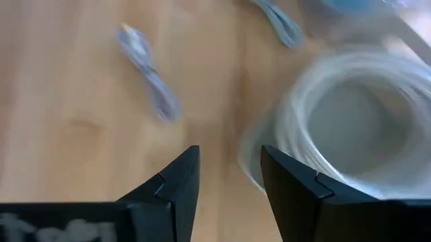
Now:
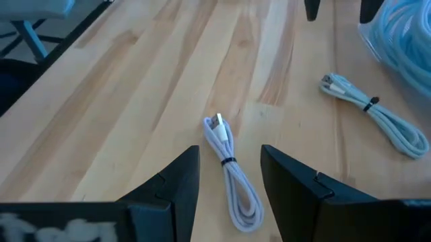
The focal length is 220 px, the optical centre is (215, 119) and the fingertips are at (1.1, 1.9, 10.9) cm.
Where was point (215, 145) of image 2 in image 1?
[133, 59]
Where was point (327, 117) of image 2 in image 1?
[230, 18]
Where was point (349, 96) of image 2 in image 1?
out of view
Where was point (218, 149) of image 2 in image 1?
[138, 64]
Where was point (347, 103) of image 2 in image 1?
[249, 0]
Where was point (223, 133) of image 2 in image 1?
[141, 49]
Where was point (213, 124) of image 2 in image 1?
[129, 41]
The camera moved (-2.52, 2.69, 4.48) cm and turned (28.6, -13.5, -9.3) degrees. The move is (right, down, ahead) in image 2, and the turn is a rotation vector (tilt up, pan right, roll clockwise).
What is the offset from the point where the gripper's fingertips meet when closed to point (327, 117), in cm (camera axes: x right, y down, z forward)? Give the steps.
In image 1: (230, 18)
Lens distortion: small
Corrected for the turn = (230, 18) rotated by (-28.6, 13.5, 9.3) degrees = (288, 140)
Shift in x = 288 - 327 = -39 px
Pixels from centre = 288 - 215 = 73 px
Depth = (focal length * move right - pixels from centre * move ahead) / shift = (220 * (-2.52) - 73 * 4.48) / (-39) = (-554.4 - 327.04) / (-39) = -881.44 / (-39) = 22.6 cm
Right of the camera = (x - centre x) * depth / focal length = (327 - 215) * 22.6 / 220 = 11.5 cm
Down from the camera = (y - centre y) * depth / focal length = (117 - 119) * 22.6 / 220 = -0.2 cm
From the fingertips = (right, down, depth) - fingertips = (11.5, -0.2, 22.6) - (1.1, 1.9, 10.9) = (10.4, -2.1, 11.7) cm
If I closed now, would that point be between the fingertips? no
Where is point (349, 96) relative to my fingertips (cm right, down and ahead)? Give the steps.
In image 1: out of view, so can't triangulate
Depth by eye ≈ 22.9 cm
Right of the camera ≈ 14.1 cm
Down from the camera ≈ -2.5 cm
From the fingertips = (right, down, depth) - fingertips = (14.1, -2.5, 22.9) - (1.1, 1.9, 10.9) = (13.0, -4.4, 12.0) cm
If I closed now, would that point be between the fingertips? no
